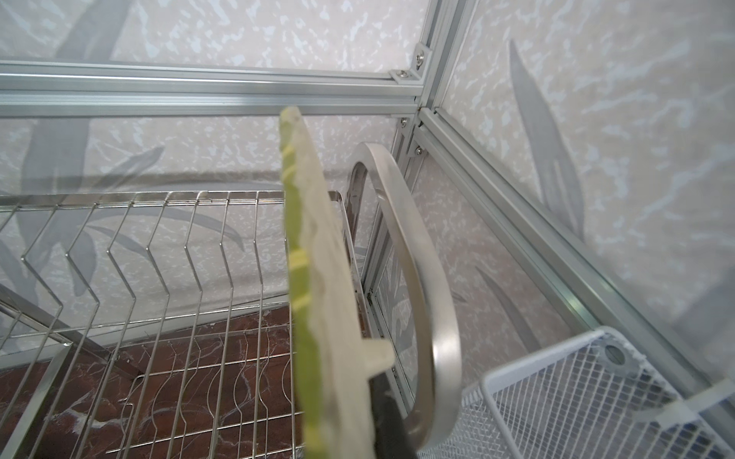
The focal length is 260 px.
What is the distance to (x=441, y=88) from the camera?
0.28 m

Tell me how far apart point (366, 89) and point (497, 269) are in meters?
0.22

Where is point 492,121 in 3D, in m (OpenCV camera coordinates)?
(0.127, -0.097, 0.244)

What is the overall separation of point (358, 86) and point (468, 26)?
0.12 m

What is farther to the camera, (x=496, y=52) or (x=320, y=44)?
(x=320, y=44)

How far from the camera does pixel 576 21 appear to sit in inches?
6.77

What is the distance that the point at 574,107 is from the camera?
7.08 inches

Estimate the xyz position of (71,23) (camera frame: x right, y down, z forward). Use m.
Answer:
(-0.220, -0.150, 0.199)

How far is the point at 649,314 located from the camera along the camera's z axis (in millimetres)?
152

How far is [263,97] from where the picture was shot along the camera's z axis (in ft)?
0.81

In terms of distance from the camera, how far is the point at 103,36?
20.8 cm

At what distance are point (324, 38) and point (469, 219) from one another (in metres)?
0.23

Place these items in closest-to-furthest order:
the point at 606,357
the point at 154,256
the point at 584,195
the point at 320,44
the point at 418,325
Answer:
the point at 418,325
the point at 606,357
the point at 584,195
the point at 320,44
the point at 154,256

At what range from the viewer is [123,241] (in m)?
0.35

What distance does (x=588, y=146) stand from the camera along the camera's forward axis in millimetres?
175

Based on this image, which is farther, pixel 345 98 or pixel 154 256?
pixel 154 256

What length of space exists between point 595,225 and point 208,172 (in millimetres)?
380
